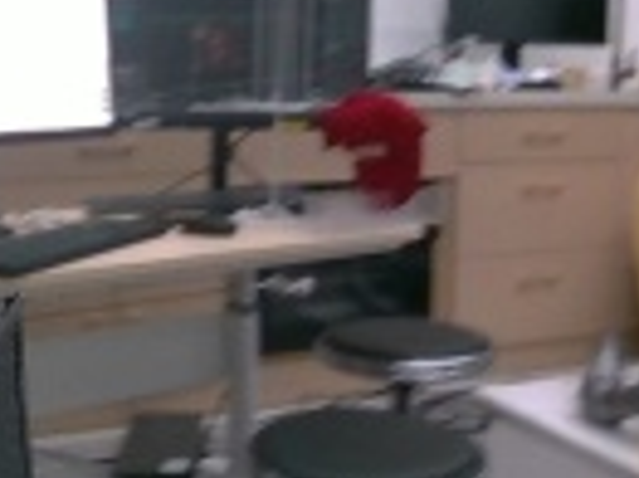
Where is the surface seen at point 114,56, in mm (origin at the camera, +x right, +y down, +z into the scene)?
(-371, -328, 1925)

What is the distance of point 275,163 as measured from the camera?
86.58 inches

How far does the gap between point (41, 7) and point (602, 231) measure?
6.739 ft

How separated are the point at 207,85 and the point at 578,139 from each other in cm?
154.5

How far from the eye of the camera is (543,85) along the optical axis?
11.027 feet

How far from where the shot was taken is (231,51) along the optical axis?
6.593 ft

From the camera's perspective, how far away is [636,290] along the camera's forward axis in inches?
131.93

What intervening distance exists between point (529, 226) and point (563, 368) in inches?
18.31

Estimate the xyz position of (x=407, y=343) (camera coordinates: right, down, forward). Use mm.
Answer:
(155, 189, 1902)

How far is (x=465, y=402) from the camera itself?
2.978m

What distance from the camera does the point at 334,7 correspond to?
80.89 inches

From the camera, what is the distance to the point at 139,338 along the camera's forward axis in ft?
6.648

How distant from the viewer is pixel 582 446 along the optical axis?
8.370ft

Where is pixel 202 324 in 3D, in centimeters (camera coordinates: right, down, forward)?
(-23.5, 17.1, 209.8)

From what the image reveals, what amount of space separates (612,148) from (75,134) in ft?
6.359

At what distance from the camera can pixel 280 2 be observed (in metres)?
1.928

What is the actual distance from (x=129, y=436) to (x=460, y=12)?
68.56 inches
